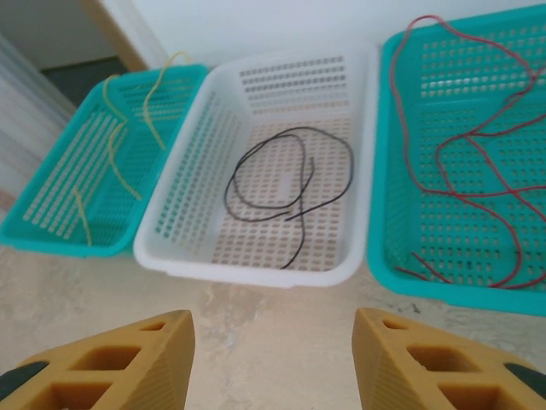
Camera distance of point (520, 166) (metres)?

around 0.396 m

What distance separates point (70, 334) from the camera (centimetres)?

around 48.8 cm

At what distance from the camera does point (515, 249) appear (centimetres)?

around 35.2 cm

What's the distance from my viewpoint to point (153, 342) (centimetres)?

around 7.2 cm

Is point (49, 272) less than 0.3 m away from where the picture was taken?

no

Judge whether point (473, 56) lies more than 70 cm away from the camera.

no

